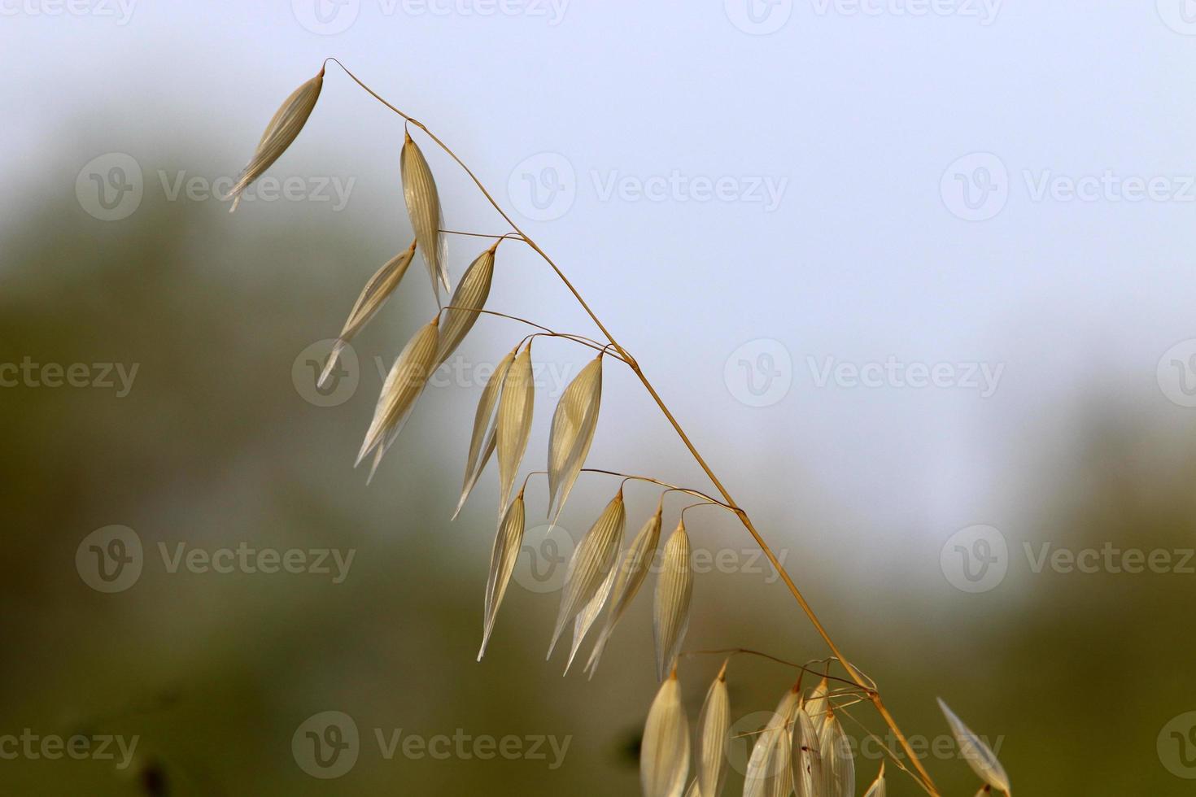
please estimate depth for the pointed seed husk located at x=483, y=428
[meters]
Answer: 0.14
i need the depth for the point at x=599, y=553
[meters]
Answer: 0.14
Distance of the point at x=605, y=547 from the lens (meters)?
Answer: 0.14
